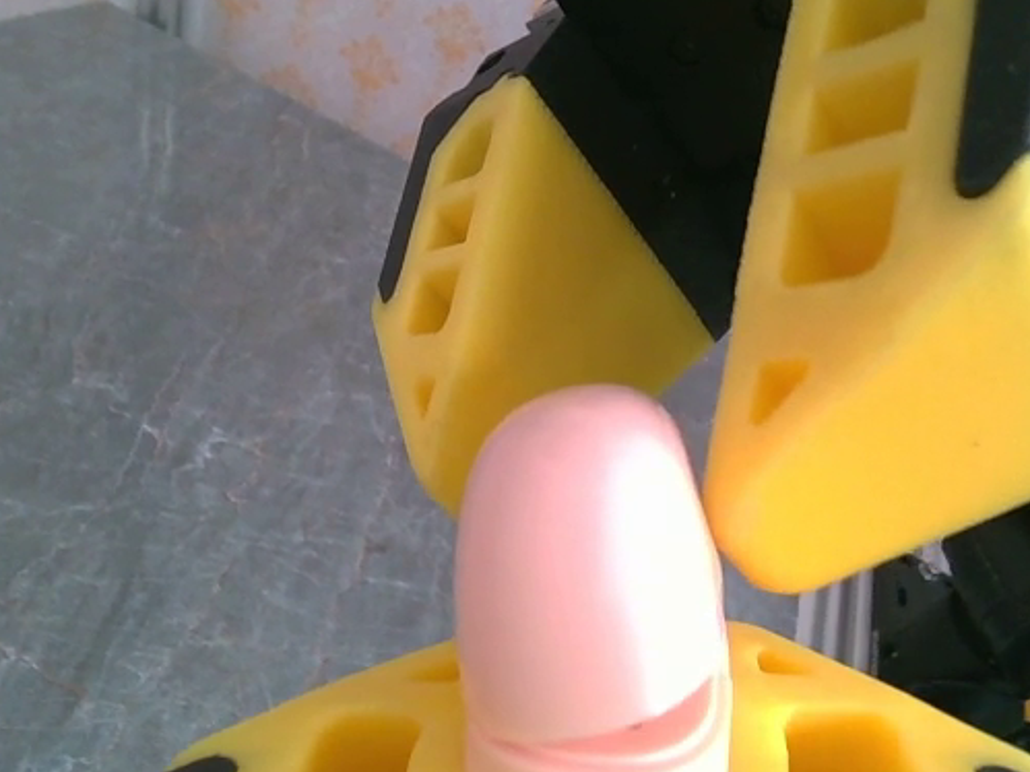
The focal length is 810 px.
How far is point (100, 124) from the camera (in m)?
0.568
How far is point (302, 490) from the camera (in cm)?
41.4
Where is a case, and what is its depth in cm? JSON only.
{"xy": [591, 628], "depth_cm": 5.5}
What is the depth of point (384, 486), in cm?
43.7
